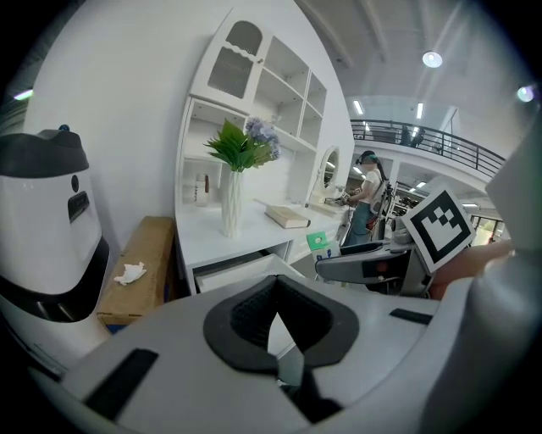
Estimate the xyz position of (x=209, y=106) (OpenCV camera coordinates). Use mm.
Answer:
(-277, -479, 422)

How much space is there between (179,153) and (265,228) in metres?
0.48

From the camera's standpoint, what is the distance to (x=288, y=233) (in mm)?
536

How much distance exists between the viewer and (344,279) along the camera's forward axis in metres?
0.13

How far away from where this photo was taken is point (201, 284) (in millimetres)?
338

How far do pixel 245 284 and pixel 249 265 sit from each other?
420mm

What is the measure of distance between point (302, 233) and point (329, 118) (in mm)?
1705

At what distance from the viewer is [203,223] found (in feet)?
1.51

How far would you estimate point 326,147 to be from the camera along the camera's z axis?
5.116 feet

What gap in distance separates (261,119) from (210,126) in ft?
1.70

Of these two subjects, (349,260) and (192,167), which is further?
(192,167)

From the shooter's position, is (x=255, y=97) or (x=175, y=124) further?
(x=255, y=97)

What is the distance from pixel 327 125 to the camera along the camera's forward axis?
1.41 m

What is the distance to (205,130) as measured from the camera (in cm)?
61.3

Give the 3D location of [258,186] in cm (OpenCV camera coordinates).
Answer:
(-12.0, -24.4, 104.7)

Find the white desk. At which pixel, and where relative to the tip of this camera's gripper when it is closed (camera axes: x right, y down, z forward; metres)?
[201, 235], offset (-0.242, 0.009, 0.271)

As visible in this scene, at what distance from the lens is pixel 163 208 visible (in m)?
0.60

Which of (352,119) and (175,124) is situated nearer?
(175,124)
